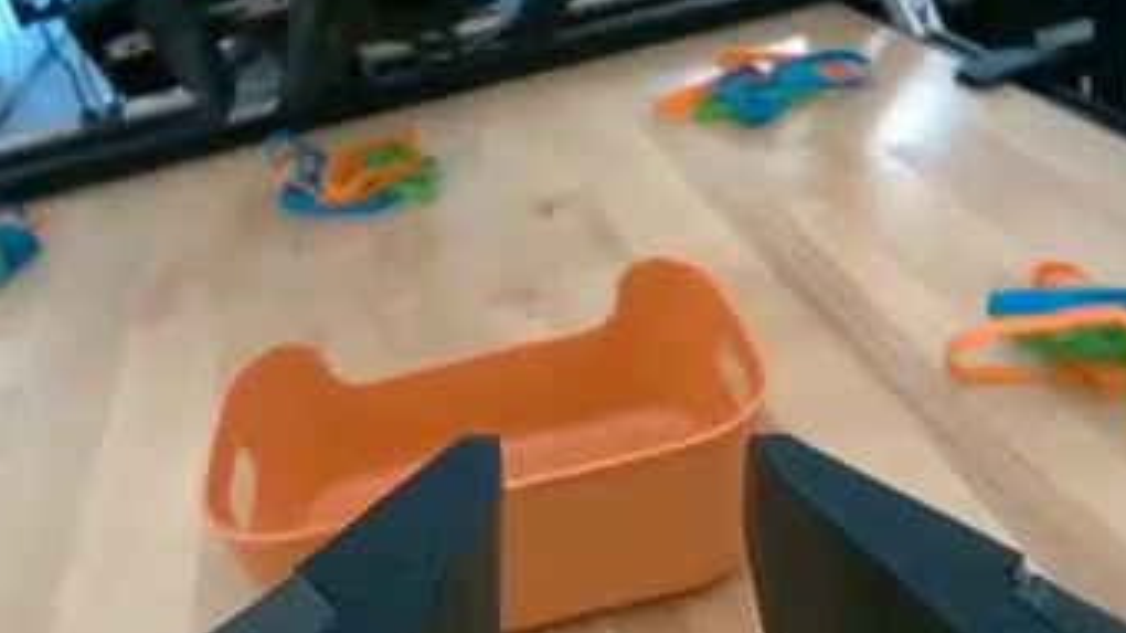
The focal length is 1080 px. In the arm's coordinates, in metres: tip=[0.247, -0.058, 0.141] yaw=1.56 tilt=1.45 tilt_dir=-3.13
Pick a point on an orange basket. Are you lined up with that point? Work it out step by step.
Orange basket: at (617, 405)
Spot straight below the gripper: below the image
Error right in the image ≈ -0.008 m
Error up in the image ≈ 0.223 m
Image right, in the arm's axes = (cos(yaw), sin(yaw)) = (cos(1.56), sin(1.56)) = (0.011, 1.000)
Image up, in the arm's axes = (-sin(yaw), cos(yaw)) = (-1.000, 0.011)
Move = error right × image right + error up × image up = -0.008 × (0.011, 1.000) + 0.223 × (-1.000, 0.011) = (-0.223, -0.006) m
Target = tip + move = (0.247, -0.058) + (-0.223, -0.006) = (0.024, -0.064) m
Distance to move = √((-0.223)² + (-0.006)²) = 0.223 m
Lined up (within 0.02 m)? 0.223 ≥ 0.02, so no
